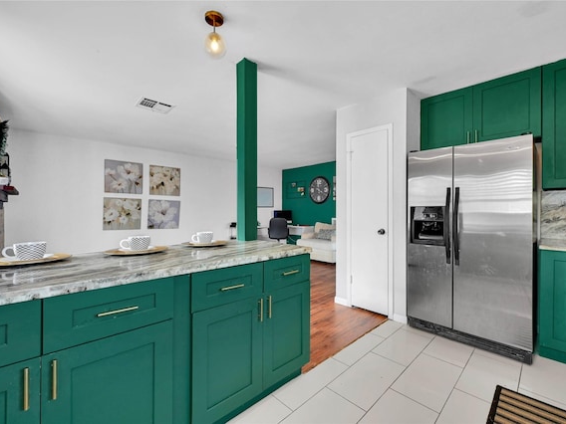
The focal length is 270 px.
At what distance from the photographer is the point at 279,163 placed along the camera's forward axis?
24.5 feet

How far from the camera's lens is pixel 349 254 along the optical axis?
10.6 feet

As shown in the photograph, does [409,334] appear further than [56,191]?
No

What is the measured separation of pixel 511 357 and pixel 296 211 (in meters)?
6.24

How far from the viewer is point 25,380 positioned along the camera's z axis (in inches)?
35.6

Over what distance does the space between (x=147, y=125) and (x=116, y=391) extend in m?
4.14

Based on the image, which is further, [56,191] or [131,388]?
[56,191]

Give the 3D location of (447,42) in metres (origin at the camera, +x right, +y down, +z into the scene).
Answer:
(1.26, -1.30, 1.99)

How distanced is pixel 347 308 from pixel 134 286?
265 centimetres

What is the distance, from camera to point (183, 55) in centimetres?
227

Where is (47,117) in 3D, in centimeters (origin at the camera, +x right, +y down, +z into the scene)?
(-348, -139, 407)

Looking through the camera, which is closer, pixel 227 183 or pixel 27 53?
pixel 27 53

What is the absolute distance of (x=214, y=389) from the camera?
1.41 metres

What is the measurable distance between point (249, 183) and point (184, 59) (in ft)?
4.03

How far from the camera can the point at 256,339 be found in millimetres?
1590

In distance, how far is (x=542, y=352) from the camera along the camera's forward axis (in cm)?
209

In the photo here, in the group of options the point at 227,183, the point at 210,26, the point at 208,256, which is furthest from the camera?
the point at 227,183

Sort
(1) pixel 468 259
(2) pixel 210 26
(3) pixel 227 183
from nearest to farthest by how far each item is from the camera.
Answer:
(2) pixel 210 26
(1) pixel 468 259
(3) pixel 227 183

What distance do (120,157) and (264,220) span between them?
13.3 feet

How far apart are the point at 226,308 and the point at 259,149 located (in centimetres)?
468

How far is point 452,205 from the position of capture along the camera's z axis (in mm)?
2352

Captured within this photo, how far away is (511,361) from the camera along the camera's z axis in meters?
2.05

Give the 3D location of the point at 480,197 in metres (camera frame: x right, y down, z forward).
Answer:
(1.71, -0.12, 2.23)
